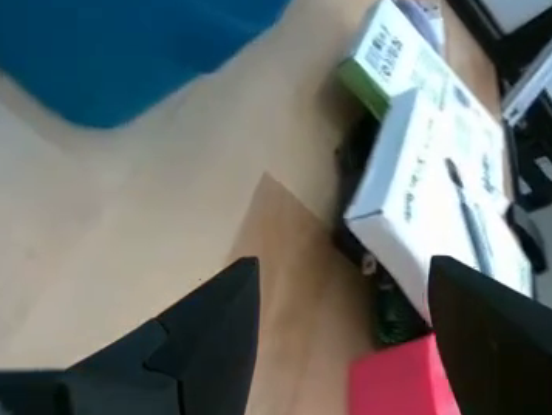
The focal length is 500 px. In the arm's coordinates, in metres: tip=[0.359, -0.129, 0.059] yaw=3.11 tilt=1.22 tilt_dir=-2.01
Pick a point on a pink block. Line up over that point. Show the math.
Pink block: pixel (408, 397)
Where the gripper would land: (176, 356)
Offset right in the image: about 0.074 m
Offset up in the image: about -0.001 m
Image right, in the arm's axes = (cos(yaw), sin(yaw)) = (cos(3.11), sin(3.11)) = (-1.000, 0.032)
Image up, in the arm's axes = (-sin(yaw), cos(yaw)) = (-0.032, -1.000)
Move = offset right * image right + offset up * image up = 0.074 * (-1.000, 0.032) + (-0.001) * (-0.032, -1.000) = (-0.074, 0.003) m
New position = tip + move = (0.359, -0.129) + (-0.074, 0.003) = (0.285, -0.126) m
Length of the move = sqrt((-0.074)^2 + 0.003^2) = 0.074 m
Lined up already (within 0.02 m)? 0.074 >= 0.02, so no
